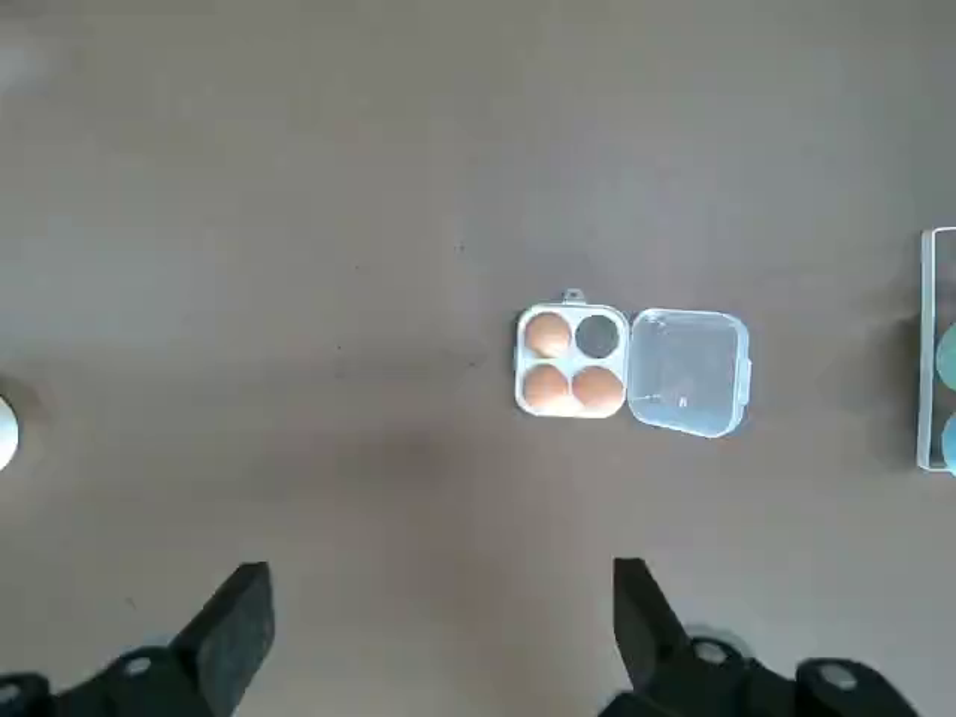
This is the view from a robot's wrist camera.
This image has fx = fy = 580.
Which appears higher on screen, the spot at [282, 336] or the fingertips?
The spot at [282, 336]
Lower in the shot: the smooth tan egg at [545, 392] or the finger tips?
The finger tips
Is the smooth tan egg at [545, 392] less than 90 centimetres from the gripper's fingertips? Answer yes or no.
Yes
